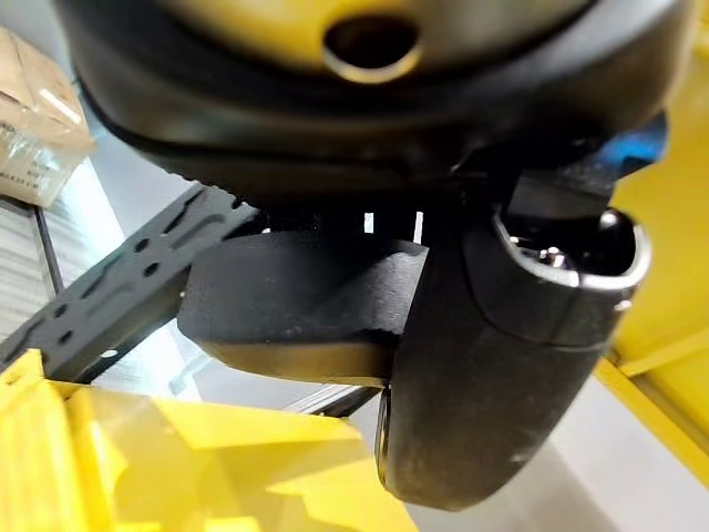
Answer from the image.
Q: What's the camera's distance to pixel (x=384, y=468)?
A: Around 90 mm
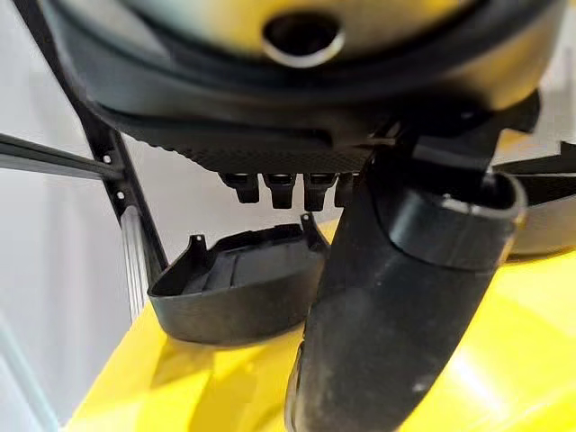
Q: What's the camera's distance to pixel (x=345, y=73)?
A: Around 46 mm
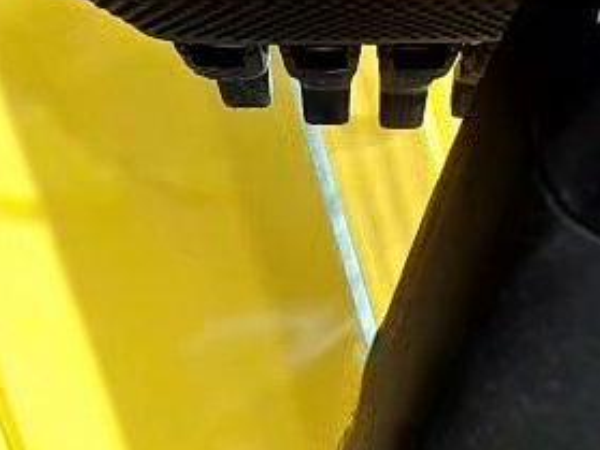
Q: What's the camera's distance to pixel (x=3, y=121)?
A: Around 483 mm
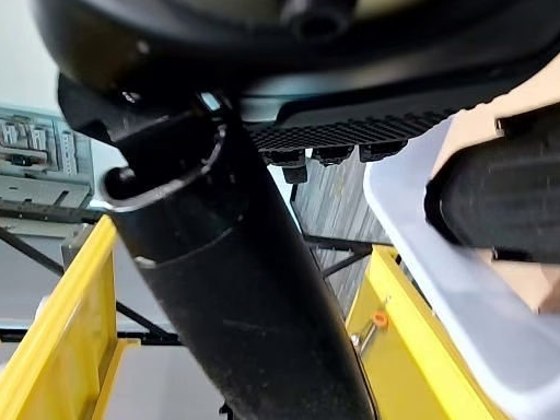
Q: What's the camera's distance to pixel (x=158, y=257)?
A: Around 62 mm
